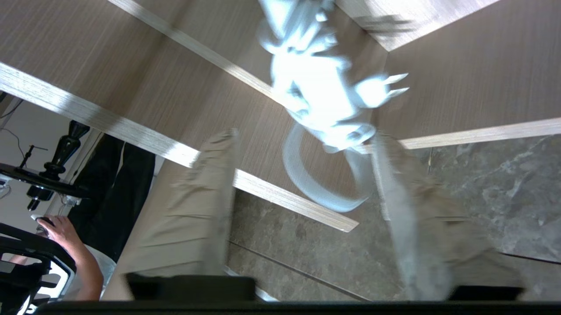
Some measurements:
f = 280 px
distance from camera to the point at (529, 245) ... 9.7 in.
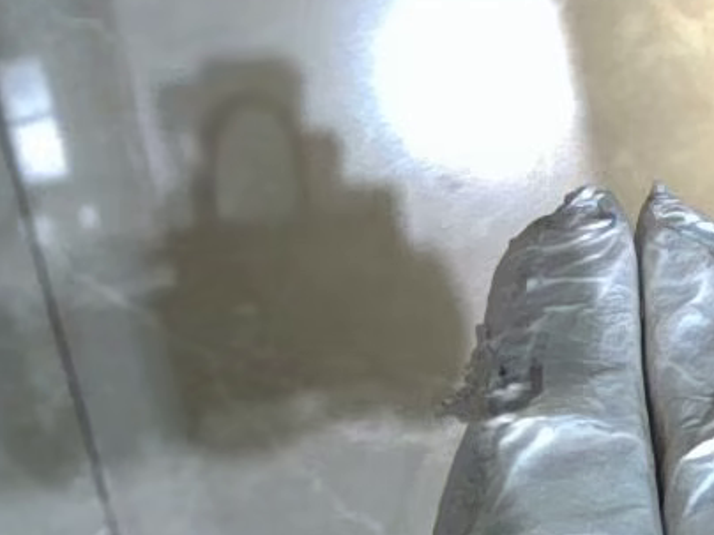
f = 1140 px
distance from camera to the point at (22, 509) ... 29.9 in.
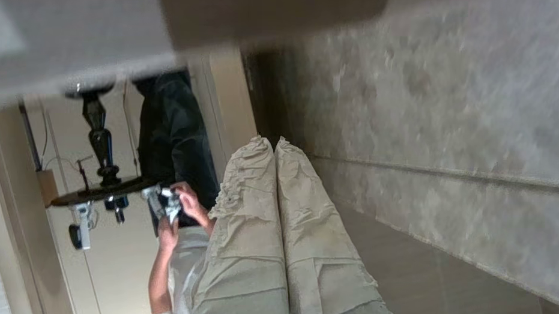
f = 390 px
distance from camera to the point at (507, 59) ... 7.8 in.
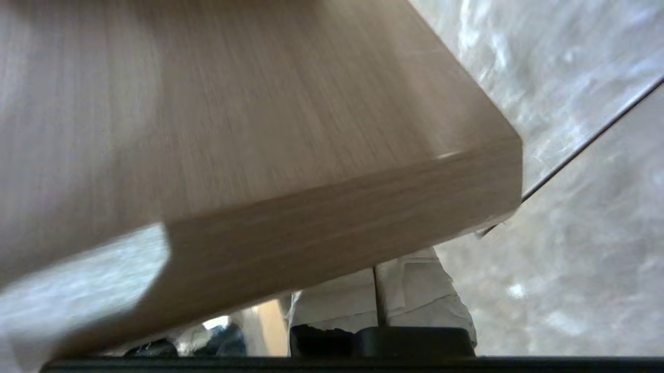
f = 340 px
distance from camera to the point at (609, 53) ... 5.0 in.
